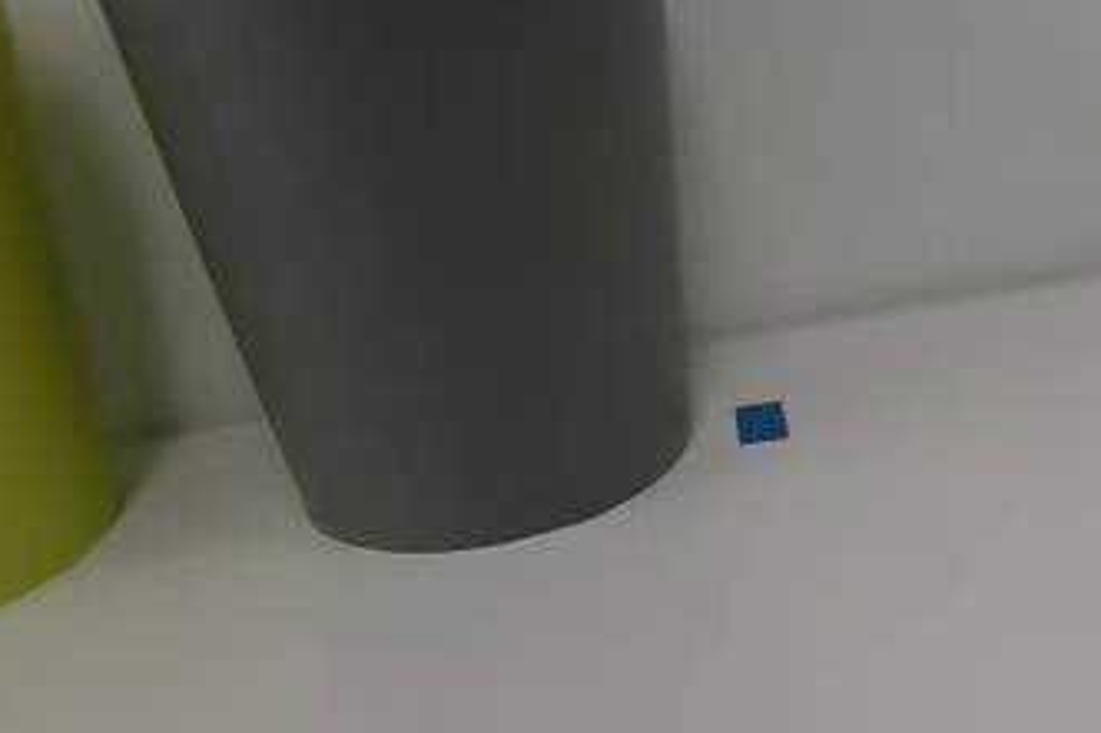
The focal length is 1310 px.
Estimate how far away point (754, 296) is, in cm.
60.3
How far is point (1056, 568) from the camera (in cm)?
37.6
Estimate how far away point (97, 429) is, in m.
0.540
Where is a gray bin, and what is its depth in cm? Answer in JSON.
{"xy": [419, 137], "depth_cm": 39.1}
